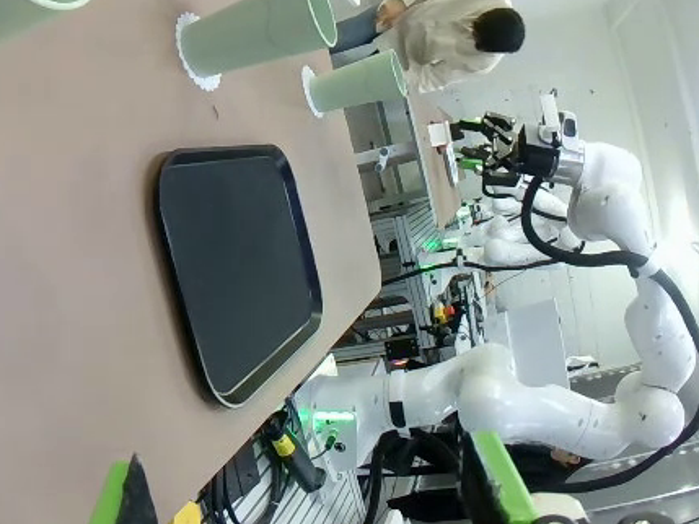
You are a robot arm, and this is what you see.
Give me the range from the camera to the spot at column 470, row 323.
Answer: About 288.7 cm.
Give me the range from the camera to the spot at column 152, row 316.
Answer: About 48.2 cm.
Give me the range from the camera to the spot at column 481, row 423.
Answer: About 97.5 cm.
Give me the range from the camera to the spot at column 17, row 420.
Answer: About 32.0 cm.
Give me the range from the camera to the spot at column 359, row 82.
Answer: About 98.2 cm.
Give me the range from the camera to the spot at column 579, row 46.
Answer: About 437.9 cm.
